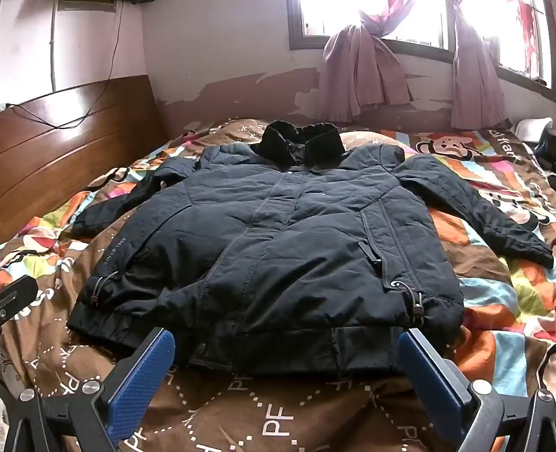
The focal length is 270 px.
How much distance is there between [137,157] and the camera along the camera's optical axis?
128.5 cm

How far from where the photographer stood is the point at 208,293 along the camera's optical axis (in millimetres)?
285

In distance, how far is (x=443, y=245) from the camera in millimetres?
357

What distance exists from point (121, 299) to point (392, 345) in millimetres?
325

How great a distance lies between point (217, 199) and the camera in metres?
0.492

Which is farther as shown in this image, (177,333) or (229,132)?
(229,132)

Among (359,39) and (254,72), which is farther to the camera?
(254,72)

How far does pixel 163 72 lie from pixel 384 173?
1518mm

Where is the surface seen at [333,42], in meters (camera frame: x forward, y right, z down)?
(1.103, 0.271, -0.942)

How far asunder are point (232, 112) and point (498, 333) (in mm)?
1552

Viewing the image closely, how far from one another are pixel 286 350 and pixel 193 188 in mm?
408

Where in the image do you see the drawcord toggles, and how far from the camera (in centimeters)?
(416, 303), 20.9 centimeters

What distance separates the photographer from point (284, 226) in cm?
41.6

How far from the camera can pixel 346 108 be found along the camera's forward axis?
1.218m

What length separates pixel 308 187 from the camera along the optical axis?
54.8cm

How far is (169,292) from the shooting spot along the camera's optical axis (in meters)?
0.319

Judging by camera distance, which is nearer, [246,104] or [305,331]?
[305,331]

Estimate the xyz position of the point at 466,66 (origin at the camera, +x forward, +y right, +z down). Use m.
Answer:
(0.954, 0.971, -0.884)
